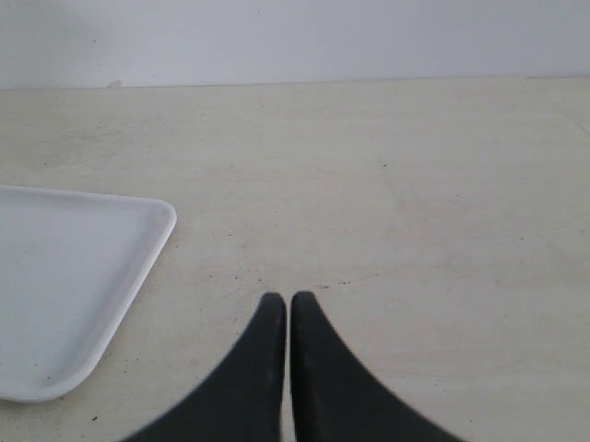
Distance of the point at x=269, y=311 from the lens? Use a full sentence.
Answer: Measured from the camera, the point at x=269, y=311 is 10 cm away.
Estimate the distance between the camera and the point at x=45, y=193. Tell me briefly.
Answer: The depth of the point at x=45, y=193 is 43 cm.
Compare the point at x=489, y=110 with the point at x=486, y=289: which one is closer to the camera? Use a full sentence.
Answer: Checking the point at x=489, y=110 against the point at x=486, y=289, the one with less depth is the point at x=486, y=289.
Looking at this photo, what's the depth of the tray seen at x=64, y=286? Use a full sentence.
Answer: From the lens, the tray seen at x=64, y=286 is about 35 cm away.
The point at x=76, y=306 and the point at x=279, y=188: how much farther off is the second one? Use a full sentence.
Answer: Seen from the camera, the point at x=279, y=188 lies further off than the point at x=76, y=306 by about 12 cm.
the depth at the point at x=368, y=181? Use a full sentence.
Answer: From the viewpoint of this photo, the point at x=368, y=181 is 45 cm away.
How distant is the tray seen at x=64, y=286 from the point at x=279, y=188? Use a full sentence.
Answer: The distance from the point at x=279, y=188 to the tray seen at x=64, y=286 is 20 cm.
